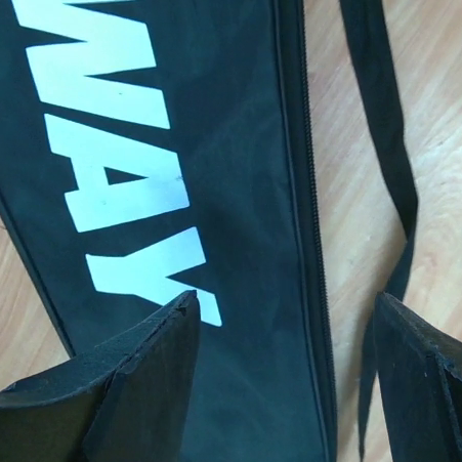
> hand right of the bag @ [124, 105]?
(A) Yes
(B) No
(A)
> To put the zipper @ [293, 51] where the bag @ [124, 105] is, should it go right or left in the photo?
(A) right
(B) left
(B)
